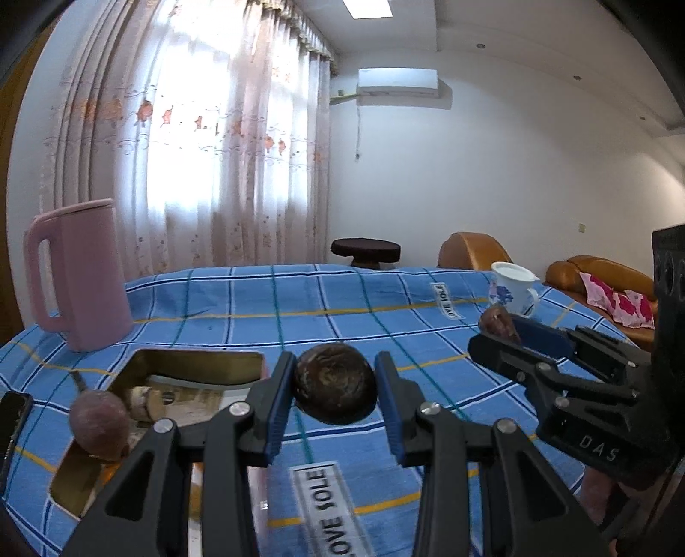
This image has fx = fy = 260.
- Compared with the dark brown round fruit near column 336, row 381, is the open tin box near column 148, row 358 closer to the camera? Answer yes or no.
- no
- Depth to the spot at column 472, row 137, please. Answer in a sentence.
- The spot at column 472, row 137 sits about 1.983 m away.
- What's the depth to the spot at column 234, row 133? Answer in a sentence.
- I'd estimate 1.162 m.
